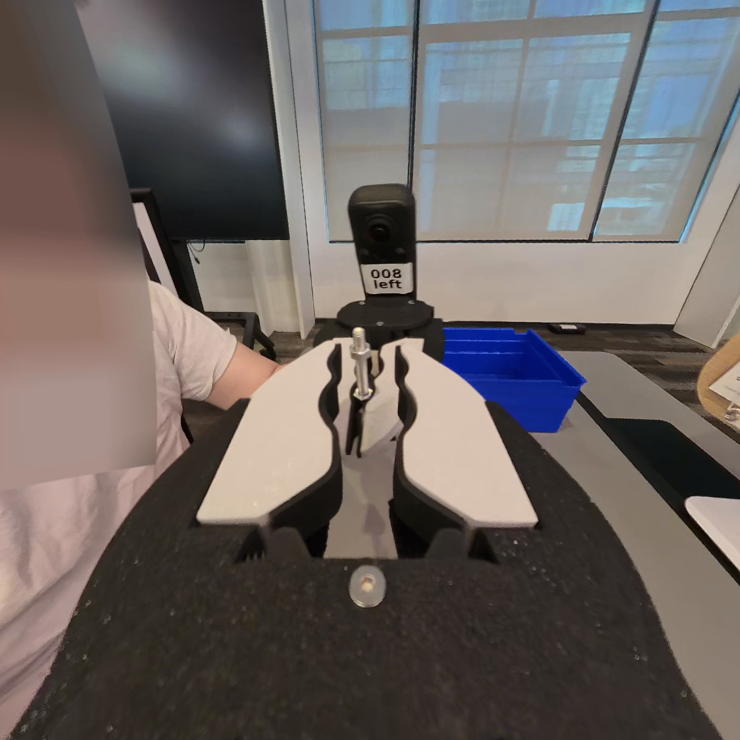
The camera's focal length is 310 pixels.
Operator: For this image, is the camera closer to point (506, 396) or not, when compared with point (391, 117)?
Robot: yes
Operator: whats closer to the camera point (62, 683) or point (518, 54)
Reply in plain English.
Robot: In this photo, of point (62, 683) and point (518, 54), the one closer to the camera is point (62, 683).
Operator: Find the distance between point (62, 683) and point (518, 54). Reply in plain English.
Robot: Point (62, 683) and point (518, 54) sit about 326cm from each other.
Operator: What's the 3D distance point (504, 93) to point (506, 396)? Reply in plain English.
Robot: distance from point (504, 93) to point (506, 396) is roughly 284cm
